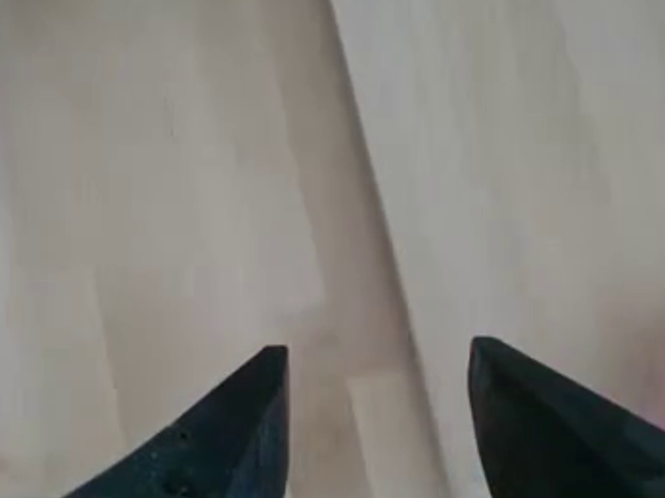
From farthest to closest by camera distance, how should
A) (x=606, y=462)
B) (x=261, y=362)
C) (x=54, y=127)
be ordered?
(x=54, y=127), (x=261, y=362), (x=606, y=462)

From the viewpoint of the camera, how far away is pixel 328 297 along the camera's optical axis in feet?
1.26

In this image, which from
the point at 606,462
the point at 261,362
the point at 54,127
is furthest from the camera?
the point at 54,127

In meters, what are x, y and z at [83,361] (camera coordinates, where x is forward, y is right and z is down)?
(0.380, -0.155, 0.070)

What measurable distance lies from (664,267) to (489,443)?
11.61 inches

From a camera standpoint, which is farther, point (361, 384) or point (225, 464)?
point (361, 384)

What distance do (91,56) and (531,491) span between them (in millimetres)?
417

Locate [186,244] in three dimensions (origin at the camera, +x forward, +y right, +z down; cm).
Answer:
(39.3, -9.2, -0.3)

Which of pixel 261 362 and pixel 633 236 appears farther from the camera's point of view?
pixel 633 236

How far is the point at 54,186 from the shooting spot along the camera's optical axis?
1.317ft

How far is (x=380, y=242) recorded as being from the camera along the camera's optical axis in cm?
39.1

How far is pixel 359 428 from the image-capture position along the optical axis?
1.215 feet

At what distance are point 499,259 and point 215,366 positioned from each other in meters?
0.18

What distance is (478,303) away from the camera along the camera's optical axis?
34.3cm

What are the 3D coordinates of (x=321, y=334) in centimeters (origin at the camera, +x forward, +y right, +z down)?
(38.1, -0.7, 5.3)

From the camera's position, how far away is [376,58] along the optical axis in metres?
0.37

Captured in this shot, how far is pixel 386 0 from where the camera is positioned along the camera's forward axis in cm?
37.3

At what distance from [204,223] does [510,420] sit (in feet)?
1.08

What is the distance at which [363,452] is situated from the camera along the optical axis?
36.8 cm

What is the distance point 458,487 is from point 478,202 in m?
0.16

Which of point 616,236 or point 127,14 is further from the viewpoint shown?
point 127,14

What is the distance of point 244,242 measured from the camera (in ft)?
1.29

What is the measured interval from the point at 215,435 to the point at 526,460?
0.04 meters
